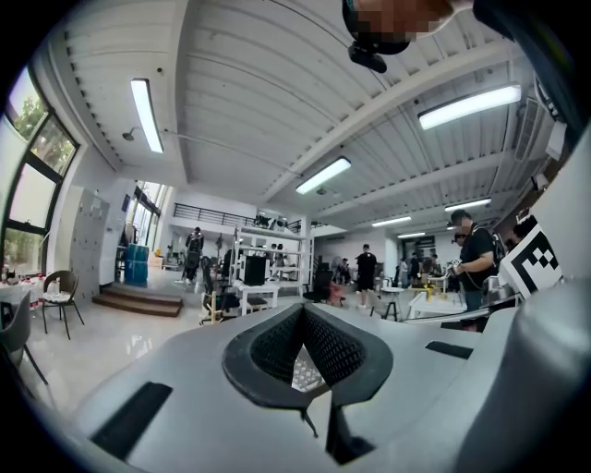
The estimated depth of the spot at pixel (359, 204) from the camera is 332.3 cm.
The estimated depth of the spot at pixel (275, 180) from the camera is 280.0 cm.
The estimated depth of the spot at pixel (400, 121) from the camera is 119.6 cm.
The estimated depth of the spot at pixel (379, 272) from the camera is 478.1 cm.
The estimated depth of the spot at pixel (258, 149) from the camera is 193.1 cm.
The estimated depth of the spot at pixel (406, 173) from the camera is 210.7 cm.
